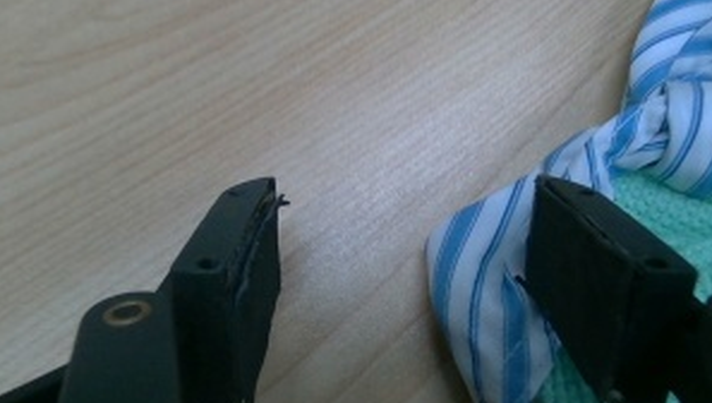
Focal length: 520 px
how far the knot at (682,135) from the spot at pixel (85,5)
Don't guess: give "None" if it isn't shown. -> 15 cm
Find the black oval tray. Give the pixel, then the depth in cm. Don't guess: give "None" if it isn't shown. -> None
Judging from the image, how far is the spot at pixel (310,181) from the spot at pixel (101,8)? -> 7 cm
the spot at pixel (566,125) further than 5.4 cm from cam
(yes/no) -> yes
